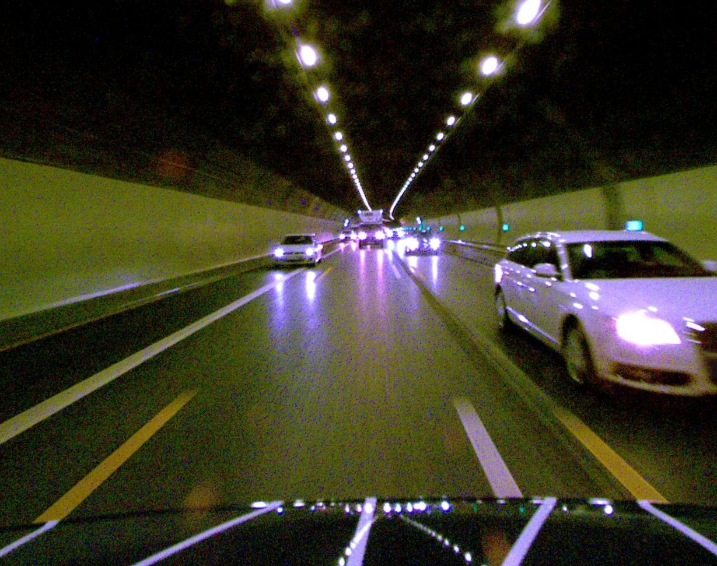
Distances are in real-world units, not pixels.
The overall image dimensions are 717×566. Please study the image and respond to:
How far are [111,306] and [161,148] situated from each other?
5525 millimetres

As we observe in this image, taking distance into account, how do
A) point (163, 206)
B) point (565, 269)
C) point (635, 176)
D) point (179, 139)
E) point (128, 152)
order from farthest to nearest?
point (635, 176)
point (163, 206)
point (179, 139)
point (128, 152)
point (565, 269)

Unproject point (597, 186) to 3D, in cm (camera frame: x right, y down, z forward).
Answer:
(1029, -417, 2224)

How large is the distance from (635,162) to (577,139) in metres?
3.29

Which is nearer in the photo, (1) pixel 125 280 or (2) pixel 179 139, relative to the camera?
(1) pixel 125 280

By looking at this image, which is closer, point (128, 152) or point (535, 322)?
point (535, 322)

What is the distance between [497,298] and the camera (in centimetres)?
772

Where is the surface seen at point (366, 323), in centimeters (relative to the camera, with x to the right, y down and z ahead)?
(16, 69, 949)

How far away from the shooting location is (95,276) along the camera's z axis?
522 inches

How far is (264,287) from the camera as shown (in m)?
15.9

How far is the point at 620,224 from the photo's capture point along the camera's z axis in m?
20.9

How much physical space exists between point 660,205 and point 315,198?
36196mm

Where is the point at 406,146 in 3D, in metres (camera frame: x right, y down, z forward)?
(3.93, -10.92, 41.25)

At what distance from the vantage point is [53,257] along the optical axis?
11.8 meters

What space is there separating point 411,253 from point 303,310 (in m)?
20.9

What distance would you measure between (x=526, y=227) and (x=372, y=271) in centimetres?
1773

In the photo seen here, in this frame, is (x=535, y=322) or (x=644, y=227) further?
(x=644, y=227)

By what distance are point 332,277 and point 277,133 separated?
8.82 meters

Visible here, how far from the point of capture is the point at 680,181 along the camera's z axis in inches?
638

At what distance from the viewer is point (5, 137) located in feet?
31.2

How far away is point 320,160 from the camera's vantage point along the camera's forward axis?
36372 millimetres

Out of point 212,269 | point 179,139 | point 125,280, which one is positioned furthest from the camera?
point 212,269

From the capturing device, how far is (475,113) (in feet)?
85.9
